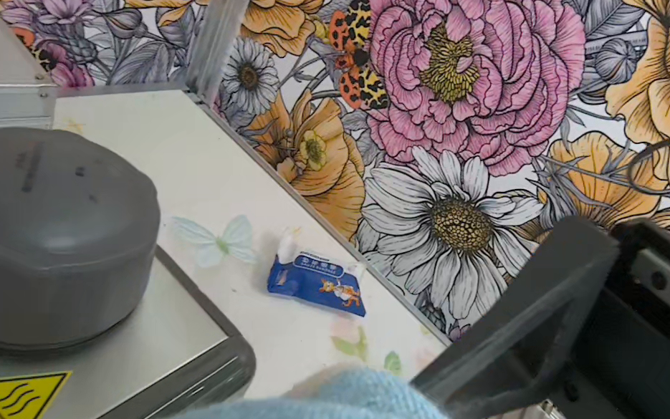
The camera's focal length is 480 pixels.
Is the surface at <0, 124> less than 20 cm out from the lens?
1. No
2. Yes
1
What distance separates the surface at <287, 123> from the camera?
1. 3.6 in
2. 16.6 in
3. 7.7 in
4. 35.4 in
4
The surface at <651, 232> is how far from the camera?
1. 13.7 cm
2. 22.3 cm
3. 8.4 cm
1
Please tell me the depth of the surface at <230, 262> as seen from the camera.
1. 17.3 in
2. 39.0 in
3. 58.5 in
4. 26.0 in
4
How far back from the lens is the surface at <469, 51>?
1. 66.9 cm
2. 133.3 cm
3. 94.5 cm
1
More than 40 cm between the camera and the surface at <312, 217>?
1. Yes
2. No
1
